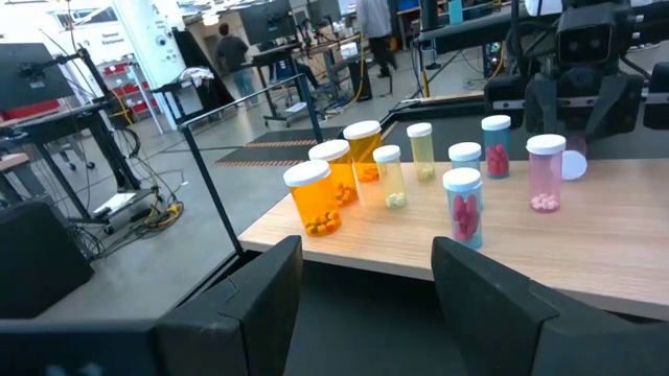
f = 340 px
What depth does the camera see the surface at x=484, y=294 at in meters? Roughly 0.076m
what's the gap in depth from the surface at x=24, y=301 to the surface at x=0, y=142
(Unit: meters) Roughly 0.451m
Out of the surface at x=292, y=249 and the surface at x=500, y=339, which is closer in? The surface at x=500, y=339
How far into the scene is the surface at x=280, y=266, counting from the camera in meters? Roughly 0.082m
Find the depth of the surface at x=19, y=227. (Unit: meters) Roughly 1.696m
